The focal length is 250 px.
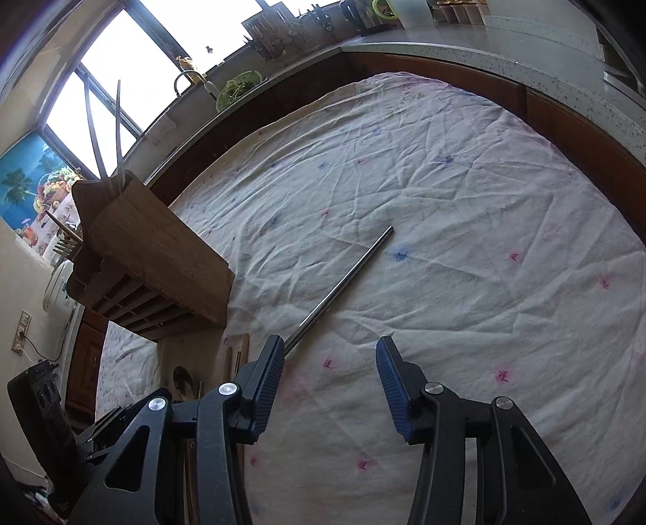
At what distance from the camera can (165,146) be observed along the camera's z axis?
129.5 cm

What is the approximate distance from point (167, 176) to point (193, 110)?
591 mm

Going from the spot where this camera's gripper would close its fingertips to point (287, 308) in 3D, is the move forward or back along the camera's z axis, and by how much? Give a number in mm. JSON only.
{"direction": "forward", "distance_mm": 46}

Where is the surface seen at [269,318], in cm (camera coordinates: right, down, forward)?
(-4.3, 3.0, 17.9)

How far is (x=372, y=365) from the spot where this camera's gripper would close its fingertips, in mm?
25

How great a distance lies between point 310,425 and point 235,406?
0.233ft

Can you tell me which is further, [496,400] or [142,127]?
[142,127]

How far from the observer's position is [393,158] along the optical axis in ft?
0.67

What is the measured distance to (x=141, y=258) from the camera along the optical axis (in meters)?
0.14

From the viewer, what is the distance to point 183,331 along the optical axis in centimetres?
21.5

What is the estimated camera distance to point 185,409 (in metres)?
0.06

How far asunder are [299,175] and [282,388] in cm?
22.3

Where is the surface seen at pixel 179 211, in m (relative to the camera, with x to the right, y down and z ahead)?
(-0.295, -0.129, 0.416)

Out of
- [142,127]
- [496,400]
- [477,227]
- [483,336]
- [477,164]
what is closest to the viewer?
[496,400]

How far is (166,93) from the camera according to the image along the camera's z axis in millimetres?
1138

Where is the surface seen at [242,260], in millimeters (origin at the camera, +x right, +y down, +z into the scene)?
(-83, -16, 232)

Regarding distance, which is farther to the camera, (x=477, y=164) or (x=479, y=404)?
(x=477, y=164)

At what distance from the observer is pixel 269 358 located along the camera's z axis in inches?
3.76

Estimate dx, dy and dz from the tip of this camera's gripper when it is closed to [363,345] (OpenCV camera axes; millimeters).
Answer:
(19, 2, 6)

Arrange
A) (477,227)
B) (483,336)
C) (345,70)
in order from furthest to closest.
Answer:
(345,70), (477,227), (483,336)

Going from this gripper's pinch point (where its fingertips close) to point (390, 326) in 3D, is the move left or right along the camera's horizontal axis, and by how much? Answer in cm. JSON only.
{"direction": "right", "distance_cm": 3.3}

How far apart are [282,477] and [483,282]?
0.535 feet

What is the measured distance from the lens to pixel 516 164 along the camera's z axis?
0.451ft

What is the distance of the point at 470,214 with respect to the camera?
0.464ft

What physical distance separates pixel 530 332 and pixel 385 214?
12.7 centimetres

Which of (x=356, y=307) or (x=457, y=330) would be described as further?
(x=356, y=307)
